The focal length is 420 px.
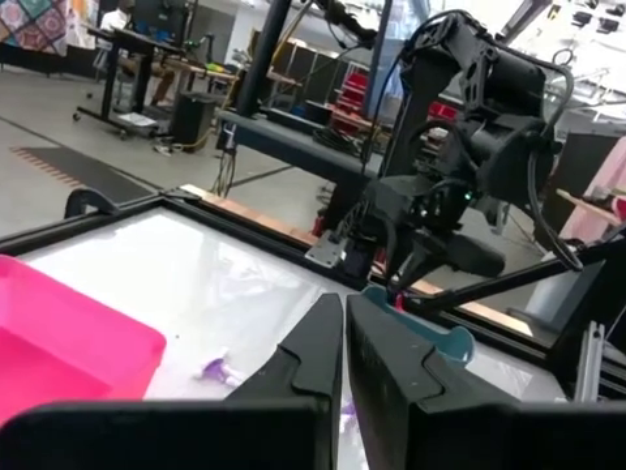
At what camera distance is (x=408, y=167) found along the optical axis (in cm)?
66.3

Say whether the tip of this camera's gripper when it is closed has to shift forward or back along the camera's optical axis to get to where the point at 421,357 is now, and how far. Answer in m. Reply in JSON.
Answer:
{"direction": "back", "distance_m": 0.038}

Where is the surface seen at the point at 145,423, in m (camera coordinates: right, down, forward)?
(-0.014, 0.016, 0.035)

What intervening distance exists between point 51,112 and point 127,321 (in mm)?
4686

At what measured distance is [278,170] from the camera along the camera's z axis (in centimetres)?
458.8

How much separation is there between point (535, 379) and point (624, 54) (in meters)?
4.04

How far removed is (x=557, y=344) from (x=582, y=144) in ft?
14.65

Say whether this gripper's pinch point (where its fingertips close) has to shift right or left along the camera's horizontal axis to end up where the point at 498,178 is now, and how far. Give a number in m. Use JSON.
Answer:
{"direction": "right", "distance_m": 0.156}

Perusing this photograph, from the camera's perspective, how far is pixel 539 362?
67.8 cm

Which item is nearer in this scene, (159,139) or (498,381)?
(498,381)

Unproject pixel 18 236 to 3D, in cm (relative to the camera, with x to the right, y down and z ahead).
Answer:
(-35.1, 0.2, 49.4)

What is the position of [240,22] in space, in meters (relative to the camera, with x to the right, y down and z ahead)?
(-0.812, -2.365, 4.700)

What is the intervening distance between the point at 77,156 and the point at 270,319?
3427 millimetres

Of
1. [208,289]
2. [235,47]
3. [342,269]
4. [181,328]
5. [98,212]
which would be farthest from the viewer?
[235,47]

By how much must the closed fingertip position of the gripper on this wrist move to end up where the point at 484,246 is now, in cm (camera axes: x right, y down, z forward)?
(16.4, -0.9, 31.8)

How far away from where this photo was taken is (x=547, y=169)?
1.251 feet

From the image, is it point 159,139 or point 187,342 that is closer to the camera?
point 187,342

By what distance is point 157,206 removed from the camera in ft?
2.43

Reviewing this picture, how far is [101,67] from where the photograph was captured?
5.49 m

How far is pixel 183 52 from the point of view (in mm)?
4331

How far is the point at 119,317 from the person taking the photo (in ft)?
1.13

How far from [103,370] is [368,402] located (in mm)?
346

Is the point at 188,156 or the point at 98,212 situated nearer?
the point at 98,212

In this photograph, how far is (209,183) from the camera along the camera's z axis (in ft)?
12.45

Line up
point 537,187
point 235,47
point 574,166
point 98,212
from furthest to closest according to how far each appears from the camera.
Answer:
point 235,47 > point 574,166 > point 98,212 > point 537,187

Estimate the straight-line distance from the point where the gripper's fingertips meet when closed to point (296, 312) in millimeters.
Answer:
476

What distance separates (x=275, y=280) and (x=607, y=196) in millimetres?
3243
